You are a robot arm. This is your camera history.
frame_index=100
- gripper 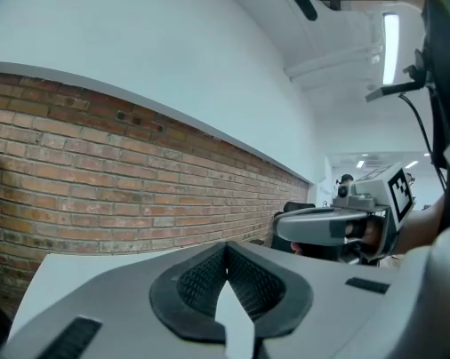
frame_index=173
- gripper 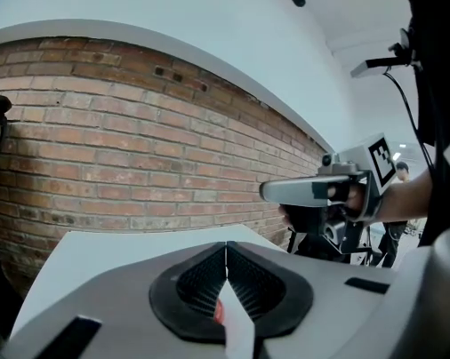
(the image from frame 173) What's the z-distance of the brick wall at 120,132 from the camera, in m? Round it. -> About 0.4 meters.
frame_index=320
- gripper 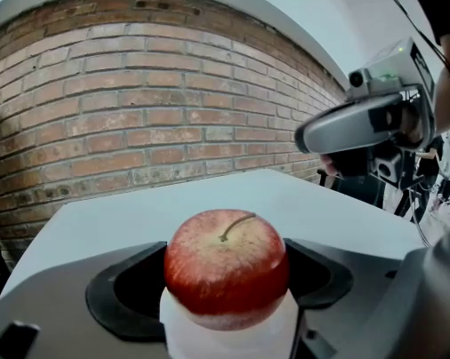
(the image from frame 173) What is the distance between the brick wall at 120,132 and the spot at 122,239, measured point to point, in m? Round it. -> approx 0.4 meters
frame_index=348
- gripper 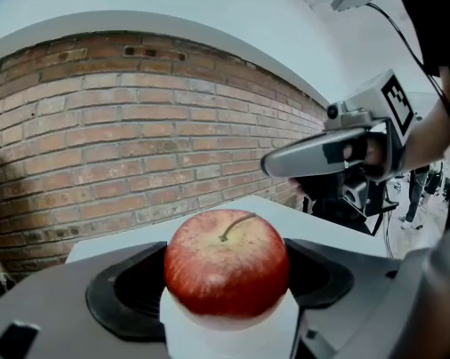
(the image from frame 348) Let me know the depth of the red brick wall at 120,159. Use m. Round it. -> Maybe 0.4 meters.
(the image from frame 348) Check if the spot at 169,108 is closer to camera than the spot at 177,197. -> yes
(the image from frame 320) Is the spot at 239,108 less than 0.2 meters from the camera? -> no
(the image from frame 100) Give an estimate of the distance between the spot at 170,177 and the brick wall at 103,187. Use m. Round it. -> Estimated: 0.3 meters.
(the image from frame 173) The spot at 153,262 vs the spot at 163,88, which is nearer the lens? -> The spot at 153,262 is closer to the camera.
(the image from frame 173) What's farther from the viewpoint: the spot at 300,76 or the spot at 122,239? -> The spot at 300,76 is the more distant one.
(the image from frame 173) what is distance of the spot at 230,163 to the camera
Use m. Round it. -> I'd estimate 0.6 meters.
